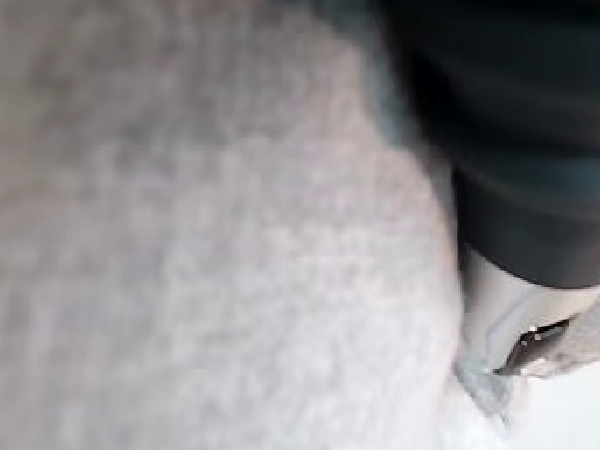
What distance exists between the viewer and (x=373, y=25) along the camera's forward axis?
69 millimetres

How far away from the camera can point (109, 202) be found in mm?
57

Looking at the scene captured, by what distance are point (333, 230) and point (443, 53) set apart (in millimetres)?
26

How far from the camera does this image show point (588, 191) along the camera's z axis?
58 mm

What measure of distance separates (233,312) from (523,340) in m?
0.055

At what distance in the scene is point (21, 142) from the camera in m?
0.055

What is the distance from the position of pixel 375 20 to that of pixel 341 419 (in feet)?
0.175

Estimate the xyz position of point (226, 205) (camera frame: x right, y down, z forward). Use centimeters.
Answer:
(-0.8, -0.2, 6.2)

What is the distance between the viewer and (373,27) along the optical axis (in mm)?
69

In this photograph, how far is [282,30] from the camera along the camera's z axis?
0.211ft

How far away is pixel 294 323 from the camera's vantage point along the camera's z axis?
6.7 centimetres

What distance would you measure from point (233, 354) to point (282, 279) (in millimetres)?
10

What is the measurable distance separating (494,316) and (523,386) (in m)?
0.042

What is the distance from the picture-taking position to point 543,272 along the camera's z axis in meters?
0.072

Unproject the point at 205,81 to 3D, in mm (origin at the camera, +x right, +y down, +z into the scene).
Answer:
(-10, -16, 61)

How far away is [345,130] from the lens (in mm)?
69

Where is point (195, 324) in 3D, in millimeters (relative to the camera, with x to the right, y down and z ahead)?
(-11, 11, 61)
